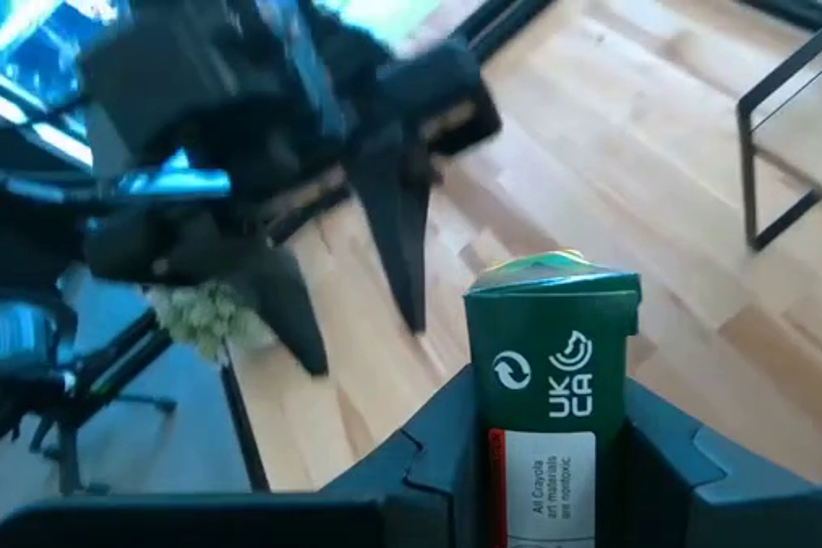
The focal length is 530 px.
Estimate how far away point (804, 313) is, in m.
0.413
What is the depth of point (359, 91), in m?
0.220
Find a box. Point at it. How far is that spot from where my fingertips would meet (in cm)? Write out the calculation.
Where the fingertips would meet: at (540, 383), depth ≈ 10.9 cm
Box: at (553, 347), depth ≈ 7.6 cm
Ahead = object depth - fingertip depth = 7.6 - 10.9 = -3.3 cm
Right of the fingertips ≈ -0.1 cm
Down from the fingertips ≈ -1.1 cm
Distance = √(ahead² + right² + down²) = √((-3.3)² + (-0.1)² + (-1.1)²) = 3.5 cm
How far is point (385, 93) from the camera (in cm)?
21.5
